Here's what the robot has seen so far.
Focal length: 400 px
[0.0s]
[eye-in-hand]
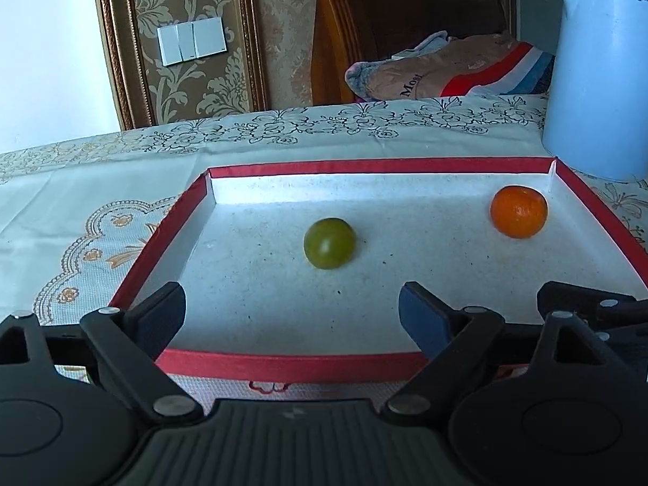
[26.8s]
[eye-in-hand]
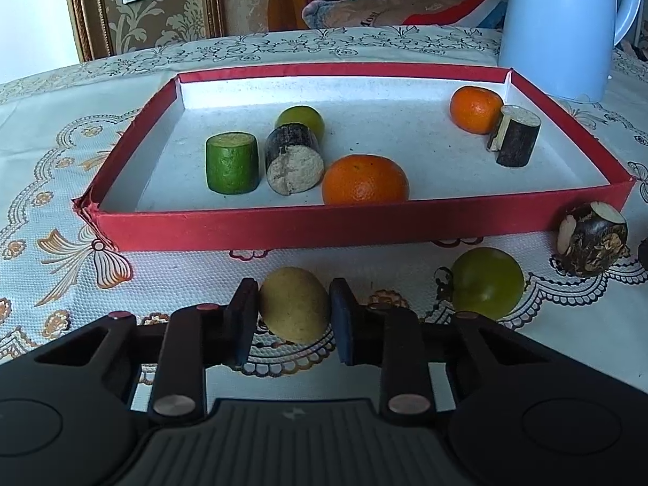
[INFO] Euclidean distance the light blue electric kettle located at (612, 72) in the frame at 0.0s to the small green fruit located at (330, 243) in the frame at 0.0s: 33 centimeters
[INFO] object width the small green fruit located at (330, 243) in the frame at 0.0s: 3 centimeters
